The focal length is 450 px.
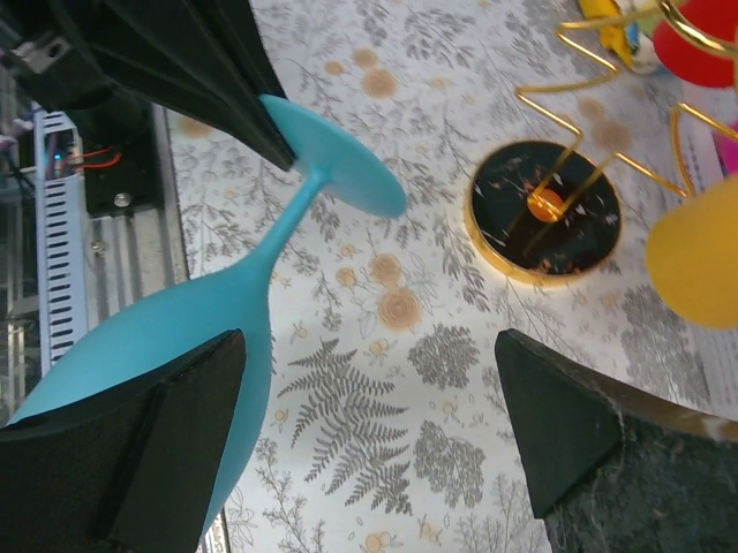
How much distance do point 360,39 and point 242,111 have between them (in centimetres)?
43.1

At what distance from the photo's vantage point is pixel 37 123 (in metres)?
0.465

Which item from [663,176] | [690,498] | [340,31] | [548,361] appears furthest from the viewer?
[340,31]

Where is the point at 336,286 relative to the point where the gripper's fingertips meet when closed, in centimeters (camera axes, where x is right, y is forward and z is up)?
(-3.4, 27.2, 1.4)

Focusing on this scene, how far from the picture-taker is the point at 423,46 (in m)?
0.526

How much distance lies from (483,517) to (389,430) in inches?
4.02

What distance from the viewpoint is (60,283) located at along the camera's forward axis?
0.408 metres

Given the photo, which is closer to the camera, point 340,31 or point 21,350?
point 21,350

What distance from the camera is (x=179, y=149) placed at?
1.518 ft

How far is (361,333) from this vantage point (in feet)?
1.338

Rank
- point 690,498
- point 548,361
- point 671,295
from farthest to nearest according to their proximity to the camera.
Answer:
1. point 671,295
2. point 548,361
3. point 690,498

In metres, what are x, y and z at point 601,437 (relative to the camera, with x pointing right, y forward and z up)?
(0.042, 0.082, -0.028)

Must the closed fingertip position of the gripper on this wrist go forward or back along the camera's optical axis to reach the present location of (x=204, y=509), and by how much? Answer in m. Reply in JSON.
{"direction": "back", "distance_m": 0.036}

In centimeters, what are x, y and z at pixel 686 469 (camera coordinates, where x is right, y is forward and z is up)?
(4.2, 5.9, -2.5)

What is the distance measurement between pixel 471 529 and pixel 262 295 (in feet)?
0.964

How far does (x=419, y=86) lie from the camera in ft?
1.658

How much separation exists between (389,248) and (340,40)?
268 millimetres

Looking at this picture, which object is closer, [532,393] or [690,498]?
[690,498]

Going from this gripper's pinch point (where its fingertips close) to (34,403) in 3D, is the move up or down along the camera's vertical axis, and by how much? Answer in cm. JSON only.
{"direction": "down", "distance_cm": 2.0}

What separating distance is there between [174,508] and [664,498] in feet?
0.305

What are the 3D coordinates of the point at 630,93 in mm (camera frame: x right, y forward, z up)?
(299, 519, 219)

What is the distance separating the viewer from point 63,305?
401 mm

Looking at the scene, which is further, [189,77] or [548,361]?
[189,77]

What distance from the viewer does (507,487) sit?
371 millimetres

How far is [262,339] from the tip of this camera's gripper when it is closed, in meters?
0.047

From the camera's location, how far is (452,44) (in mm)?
529

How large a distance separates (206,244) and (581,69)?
469 mm
